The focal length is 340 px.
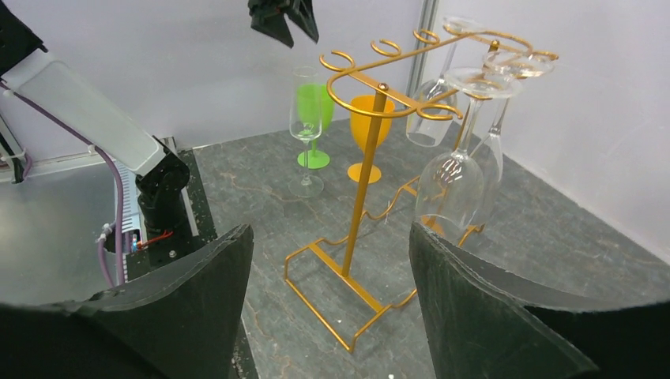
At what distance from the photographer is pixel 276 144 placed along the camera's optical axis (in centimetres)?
83.7

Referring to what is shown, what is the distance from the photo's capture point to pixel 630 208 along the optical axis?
0.64 meters

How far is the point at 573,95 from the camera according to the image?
68.5 centimetres

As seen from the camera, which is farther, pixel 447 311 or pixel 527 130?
pixel 527 130

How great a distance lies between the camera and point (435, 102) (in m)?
0.29

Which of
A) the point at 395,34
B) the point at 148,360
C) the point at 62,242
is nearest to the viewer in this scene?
the point at 148,360

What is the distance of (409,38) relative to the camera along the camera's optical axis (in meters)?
0.99

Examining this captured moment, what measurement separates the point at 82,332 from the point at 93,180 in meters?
0.79

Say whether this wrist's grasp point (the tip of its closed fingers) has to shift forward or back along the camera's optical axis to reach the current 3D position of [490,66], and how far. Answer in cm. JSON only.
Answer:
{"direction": "forward", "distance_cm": 19.4}

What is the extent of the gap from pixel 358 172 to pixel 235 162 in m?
0.28

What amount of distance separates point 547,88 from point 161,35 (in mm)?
824

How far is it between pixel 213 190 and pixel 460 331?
662mm

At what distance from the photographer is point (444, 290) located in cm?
10.2

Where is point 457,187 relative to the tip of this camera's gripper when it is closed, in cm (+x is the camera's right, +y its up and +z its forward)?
(13.2, 2.1, 21.1)

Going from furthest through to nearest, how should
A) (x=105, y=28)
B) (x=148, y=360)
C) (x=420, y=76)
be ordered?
(x=420, y=76) → (x=105, y=28) → (x=148, y=360)

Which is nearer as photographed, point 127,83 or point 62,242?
point 62,242

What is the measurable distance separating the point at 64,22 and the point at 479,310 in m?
0.83

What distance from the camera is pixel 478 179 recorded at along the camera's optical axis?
1.184 feet

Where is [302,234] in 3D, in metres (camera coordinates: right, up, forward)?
(-0.055, -0.078, 0.607)

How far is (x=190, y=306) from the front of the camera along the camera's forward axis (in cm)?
8.4

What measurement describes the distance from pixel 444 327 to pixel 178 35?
806 mm

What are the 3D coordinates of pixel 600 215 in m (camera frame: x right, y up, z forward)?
(0.541, -0.051, 0.685)

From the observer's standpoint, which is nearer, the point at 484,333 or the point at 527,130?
the point at 484,333

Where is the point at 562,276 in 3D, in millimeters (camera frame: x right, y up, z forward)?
(380, -143, 561)

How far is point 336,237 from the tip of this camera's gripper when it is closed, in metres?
0.46

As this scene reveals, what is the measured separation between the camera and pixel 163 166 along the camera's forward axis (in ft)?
1.67

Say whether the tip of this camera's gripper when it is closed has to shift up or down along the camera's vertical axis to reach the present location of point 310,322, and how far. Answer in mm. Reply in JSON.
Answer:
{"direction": "down", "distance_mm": 168}
